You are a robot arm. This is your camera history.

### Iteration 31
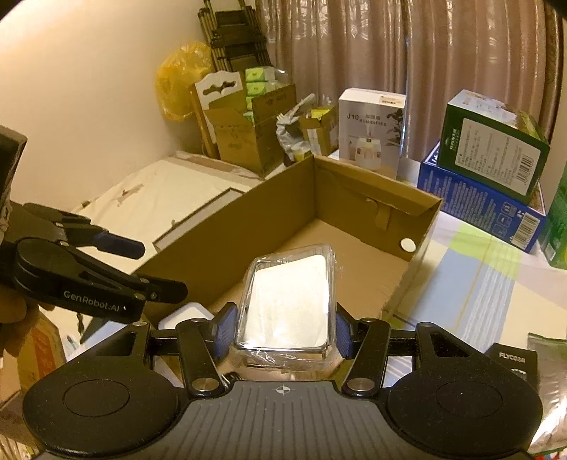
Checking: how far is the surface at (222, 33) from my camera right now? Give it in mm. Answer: approx. 1271 millimetres

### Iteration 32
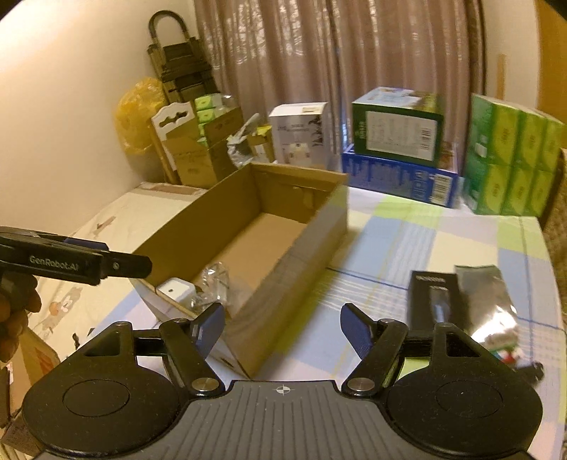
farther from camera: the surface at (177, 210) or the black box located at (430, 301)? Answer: the surface at (177, 210)
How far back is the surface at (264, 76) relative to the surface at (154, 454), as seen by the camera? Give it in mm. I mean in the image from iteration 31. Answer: approx. 1161 millimetres
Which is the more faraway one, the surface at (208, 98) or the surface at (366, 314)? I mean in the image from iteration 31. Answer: the surface at (208, 98)
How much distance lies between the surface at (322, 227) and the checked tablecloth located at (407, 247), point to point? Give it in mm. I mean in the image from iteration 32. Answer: approx. 194 millimetres
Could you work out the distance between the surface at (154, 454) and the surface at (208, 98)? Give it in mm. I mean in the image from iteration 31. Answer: approx. 1488 millimetres
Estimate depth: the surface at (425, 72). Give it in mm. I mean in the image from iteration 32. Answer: approx. 1047 millimetres
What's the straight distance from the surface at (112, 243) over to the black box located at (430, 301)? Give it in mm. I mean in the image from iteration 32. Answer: approx. 1327 millimetres
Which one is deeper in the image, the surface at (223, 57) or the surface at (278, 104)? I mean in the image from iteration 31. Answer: the surface at (223, 57)
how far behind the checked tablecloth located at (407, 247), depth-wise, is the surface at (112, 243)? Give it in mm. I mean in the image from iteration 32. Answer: approx. 667 millimetres
